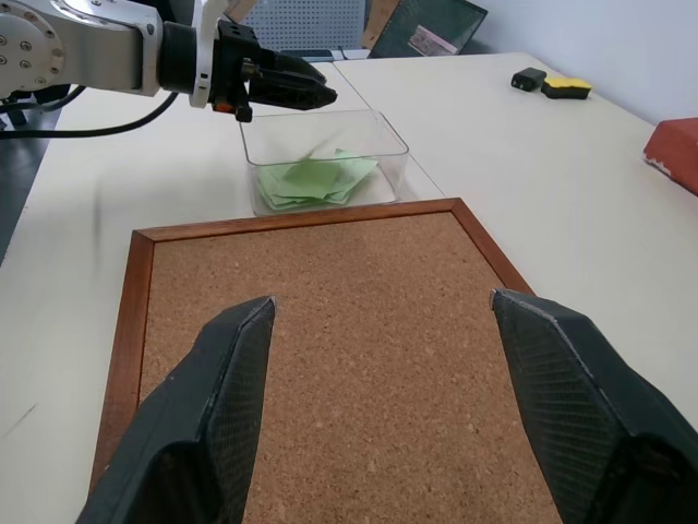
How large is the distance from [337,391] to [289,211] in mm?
182

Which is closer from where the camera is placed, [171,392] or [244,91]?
[171,392]

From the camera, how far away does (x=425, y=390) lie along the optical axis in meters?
0.258

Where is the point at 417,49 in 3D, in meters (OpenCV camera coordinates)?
(0.179, -0.517, 1.035)

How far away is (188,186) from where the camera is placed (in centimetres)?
39.3

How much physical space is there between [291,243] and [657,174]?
1.521ft

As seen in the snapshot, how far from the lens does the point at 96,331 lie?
0.278 meters

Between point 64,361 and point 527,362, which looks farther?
point 64,361

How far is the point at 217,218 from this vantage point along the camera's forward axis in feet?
1.201

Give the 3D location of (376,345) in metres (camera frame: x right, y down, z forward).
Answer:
(0.022, 0.053, 0.279)

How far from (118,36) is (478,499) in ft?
1.165

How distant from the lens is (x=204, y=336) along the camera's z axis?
0.253 feet

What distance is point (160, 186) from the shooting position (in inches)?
15.36

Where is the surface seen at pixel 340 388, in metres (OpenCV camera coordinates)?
(-0.001, 0.074, 0.254)

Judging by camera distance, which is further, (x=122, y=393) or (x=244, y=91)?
(x=244, y=91)

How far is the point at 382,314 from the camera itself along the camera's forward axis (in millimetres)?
300

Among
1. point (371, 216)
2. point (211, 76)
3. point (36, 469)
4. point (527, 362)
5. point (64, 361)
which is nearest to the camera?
point (527, 362)

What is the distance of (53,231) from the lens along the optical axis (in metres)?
0.341

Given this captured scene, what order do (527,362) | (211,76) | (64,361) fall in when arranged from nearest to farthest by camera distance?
(527,362)
(64,361)
(211,76)

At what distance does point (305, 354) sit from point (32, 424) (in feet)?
0.507

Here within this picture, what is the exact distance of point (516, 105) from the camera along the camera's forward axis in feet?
2.068

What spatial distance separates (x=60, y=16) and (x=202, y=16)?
85 mm
